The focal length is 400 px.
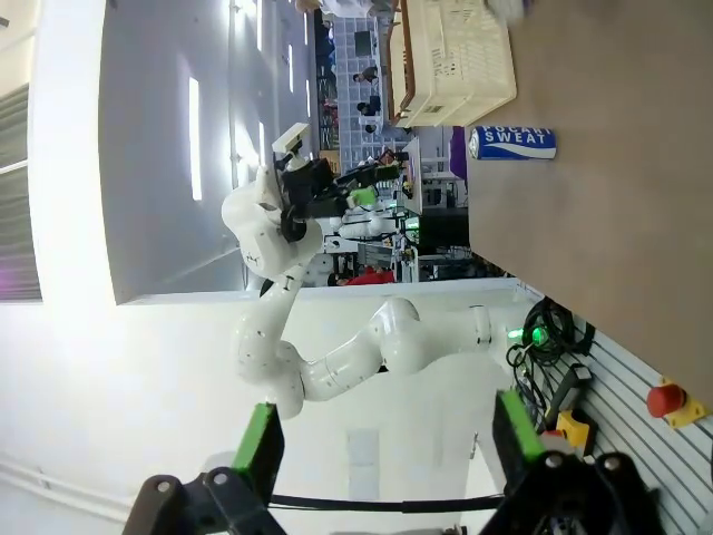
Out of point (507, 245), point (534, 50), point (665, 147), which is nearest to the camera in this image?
point (665, 147)

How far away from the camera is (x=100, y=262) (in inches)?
70.97

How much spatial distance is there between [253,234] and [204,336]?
134.3 cm

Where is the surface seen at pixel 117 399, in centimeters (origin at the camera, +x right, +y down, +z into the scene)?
(-136.4, 69.1, 192.8)

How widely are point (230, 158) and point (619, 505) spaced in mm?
3793

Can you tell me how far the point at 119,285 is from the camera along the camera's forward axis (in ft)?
6.325

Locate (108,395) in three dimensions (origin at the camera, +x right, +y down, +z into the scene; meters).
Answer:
(-1.427, 0.671, 1.926)

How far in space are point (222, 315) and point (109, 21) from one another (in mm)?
1811

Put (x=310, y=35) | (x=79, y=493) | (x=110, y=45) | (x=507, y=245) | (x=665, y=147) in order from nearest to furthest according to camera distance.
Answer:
(x=665, y=147) < (x=507, y=245) < (x=110, y=45) < (x=79, y=493) < (x=310, y=35)

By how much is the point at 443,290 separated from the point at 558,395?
41.47 inches

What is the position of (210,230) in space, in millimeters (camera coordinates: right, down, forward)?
(-1195, -385, 3086)

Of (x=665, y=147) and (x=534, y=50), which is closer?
(x=665, y=147)

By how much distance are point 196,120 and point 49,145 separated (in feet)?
4.310

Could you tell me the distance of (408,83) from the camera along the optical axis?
2.190 feet

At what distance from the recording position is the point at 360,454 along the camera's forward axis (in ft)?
6.416

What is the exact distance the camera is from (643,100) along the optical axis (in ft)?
1.046

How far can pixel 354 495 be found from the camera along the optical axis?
2.023 meters

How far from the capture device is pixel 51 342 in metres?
1.893

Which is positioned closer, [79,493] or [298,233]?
[298,233]

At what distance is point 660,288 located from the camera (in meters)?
0.334

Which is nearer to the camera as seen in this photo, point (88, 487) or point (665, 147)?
point (665, 147)

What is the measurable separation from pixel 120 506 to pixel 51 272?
1.586 metres

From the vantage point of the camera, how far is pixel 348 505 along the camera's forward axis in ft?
1.940
